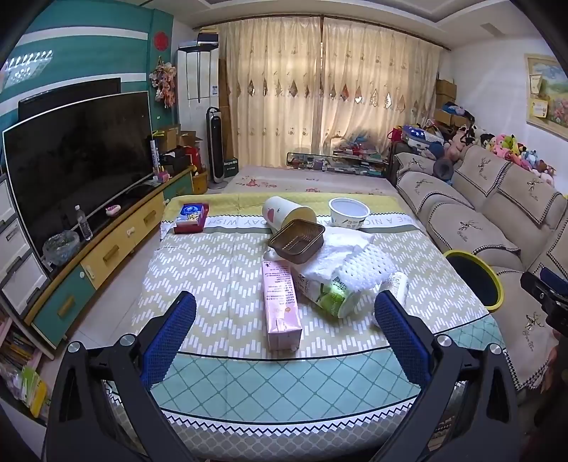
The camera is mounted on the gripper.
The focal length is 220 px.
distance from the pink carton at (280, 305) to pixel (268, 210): 0.18 m
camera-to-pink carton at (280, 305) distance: 0.25 m
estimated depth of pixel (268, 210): 0.38 m
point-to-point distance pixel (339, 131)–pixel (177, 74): 2.19 m
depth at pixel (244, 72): 2.23 m
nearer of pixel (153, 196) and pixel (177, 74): Pixel (153, 196)
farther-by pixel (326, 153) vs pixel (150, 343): 2.67 m
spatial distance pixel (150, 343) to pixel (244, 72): 3.06 m
